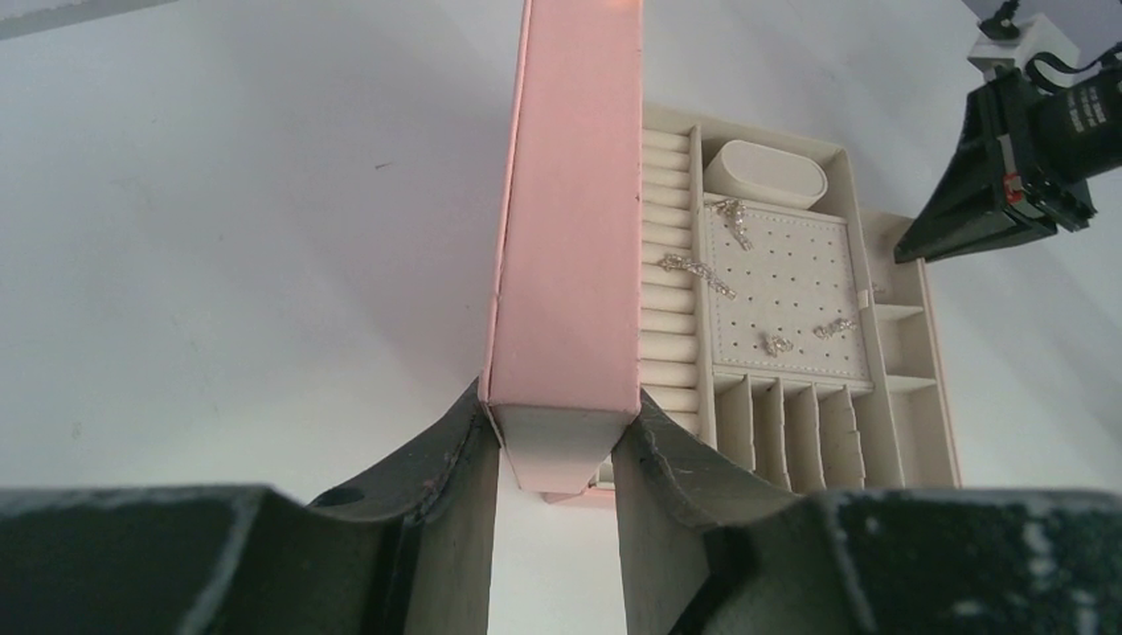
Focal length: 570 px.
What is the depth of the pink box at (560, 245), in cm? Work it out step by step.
Actual span ≈ 2.6 cm
Opposite edges: (499, 244), (639, 247)
Span in pixels = √((639 − 499)² + (247 − 244)²) = 140 px
Depth = focal length × actual span / span in pixels = 570 × 2.6 / 140 = 10.6 cm
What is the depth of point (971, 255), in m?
0.478
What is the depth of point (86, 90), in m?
0.346
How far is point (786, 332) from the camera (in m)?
0.313
